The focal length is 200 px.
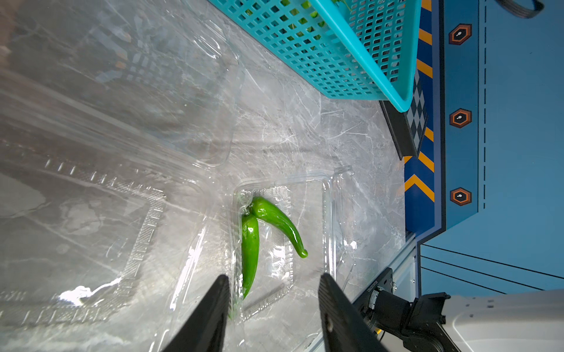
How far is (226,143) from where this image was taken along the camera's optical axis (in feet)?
0.667

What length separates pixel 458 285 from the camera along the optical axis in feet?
1.842

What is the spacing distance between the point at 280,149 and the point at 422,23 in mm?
629

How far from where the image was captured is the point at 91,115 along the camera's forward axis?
0.138m

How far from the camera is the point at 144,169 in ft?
0.521

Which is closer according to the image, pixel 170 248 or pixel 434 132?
pixel 170 248

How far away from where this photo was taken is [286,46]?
0.209m

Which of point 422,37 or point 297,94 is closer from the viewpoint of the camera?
point 297,94

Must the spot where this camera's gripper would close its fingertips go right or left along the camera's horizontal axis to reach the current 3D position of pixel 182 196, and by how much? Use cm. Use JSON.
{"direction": "left", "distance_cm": 8.4}

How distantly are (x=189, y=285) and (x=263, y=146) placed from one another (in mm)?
152

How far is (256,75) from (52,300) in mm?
241

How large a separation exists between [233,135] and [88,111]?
0.363 ft

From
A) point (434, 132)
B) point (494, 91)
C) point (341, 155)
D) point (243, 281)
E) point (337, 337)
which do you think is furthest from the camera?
point (434, 132)

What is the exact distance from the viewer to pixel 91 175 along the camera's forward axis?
0.139m

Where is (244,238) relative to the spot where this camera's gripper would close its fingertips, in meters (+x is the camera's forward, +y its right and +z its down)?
(0.117, -0.034, 0.016)

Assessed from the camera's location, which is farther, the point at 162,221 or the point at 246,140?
the point at 246,140

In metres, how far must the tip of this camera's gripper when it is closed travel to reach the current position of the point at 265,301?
0.174

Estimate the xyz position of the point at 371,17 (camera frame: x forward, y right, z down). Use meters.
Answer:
(0.315, 0.152, -0.234)

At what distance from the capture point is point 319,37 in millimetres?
183

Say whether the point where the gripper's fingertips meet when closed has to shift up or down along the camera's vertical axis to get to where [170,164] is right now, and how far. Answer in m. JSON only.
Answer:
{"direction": "up", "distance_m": 0.058}

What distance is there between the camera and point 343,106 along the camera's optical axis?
0.343 metres

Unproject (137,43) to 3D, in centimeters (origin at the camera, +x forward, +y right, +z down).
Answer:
(15.4, -10.8, -9.5)

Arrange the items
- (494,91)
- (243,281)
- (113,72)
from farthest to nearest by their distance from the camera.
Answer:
1. (494,91)
2. (243,281)
3. (113,72)

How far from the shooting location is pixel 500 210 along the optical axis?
480mm

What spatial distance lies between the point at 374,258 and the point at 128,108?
0.493 metres

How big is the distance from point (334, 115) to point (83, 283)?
33.7cm

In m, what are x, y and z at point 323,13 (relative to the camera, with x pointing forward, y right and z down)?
(0.137, 0.033, -0.105)
